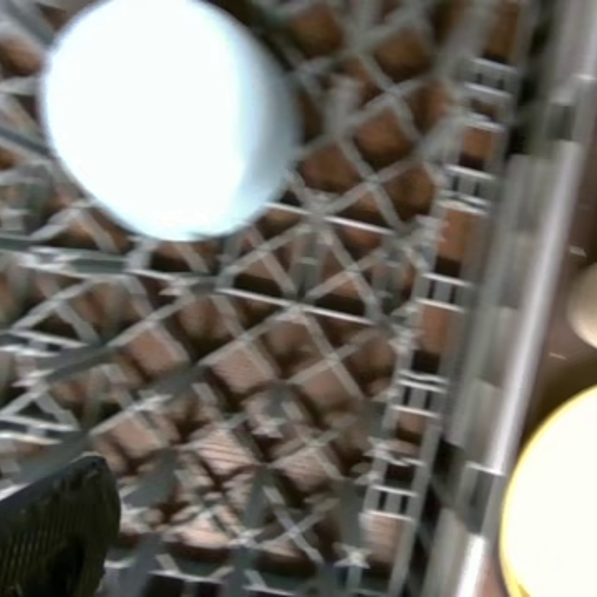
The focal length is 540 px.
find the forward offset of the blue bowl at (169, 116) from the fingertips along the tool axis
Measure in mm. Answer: 174 mm
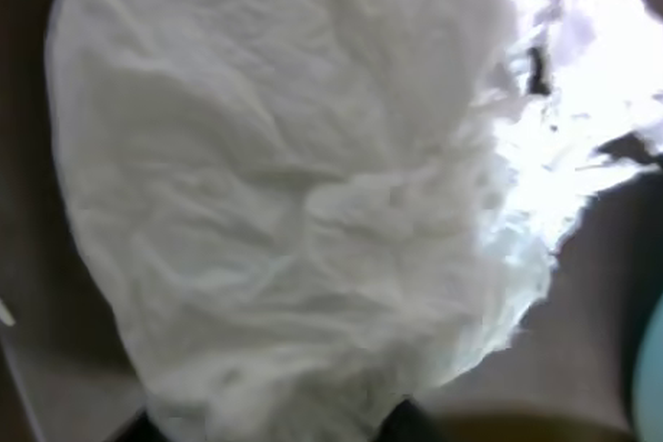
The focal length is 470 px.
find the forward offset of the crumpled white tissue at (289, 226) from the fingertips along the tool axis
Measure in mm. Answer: 6 mm
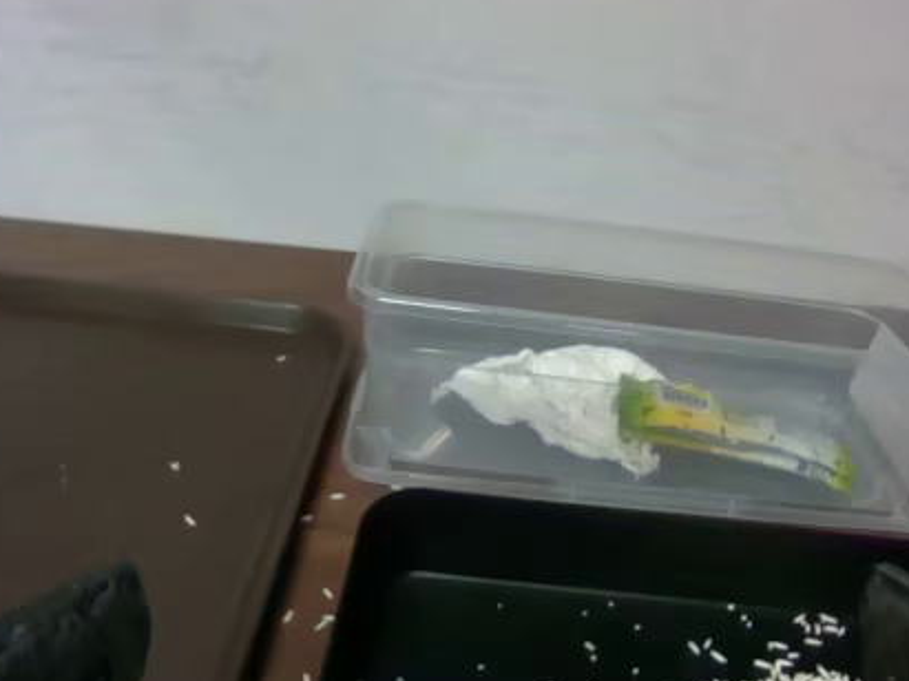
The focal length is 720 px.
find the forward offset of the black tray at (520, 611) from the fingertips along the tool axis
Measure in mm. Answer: 158 mm
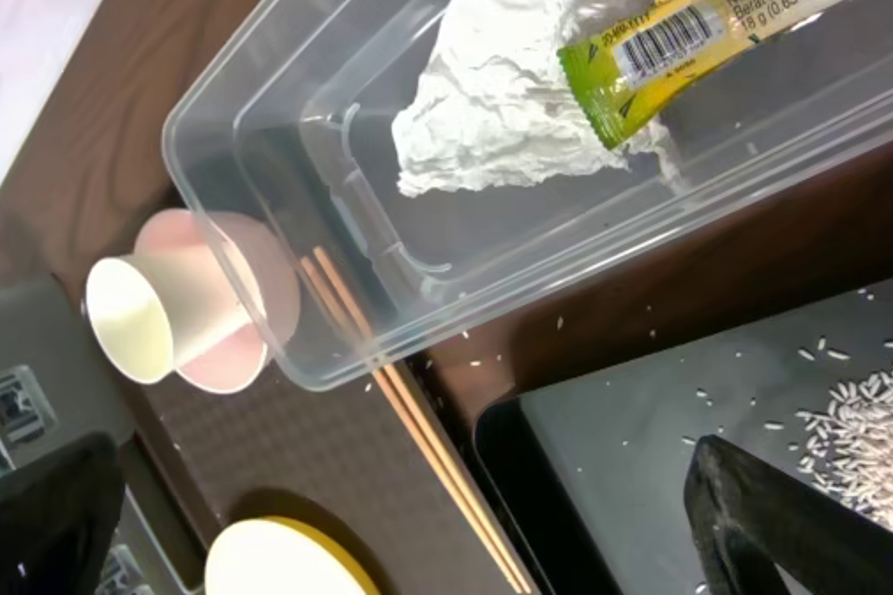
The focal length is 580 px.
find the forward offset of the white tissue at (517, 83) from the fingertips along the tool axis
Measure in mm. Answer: 178 mm
